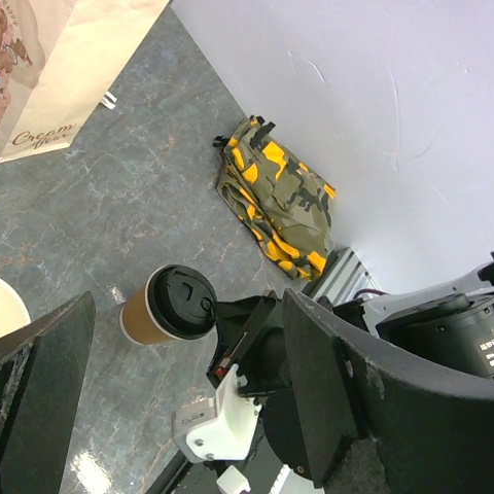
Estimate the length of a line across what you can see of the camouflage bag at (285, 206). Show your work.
True size ≈ 31.6 cm
Opposite edges: (220, 136), (327, 252)
Size in the image = sqrt((327 - 220)^2 + (252 - 136)^2) = 158 px
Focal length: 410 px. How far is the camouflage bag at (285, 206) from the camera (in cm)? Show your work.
Distance from the camera = focal length * true size / size in the image = 410 * 31.6 / 158 = 82.0 cm
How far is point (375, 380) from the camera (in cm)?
7.4
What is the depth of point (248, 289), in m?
0.69
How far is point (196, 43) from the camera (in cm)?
93.8
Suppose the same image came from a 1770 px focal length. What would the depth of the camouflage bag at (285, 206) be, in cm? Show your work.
Distance from the camera = focal length * true size / size in the image = 1770 * 31.6 / 158 = 354.0 cm
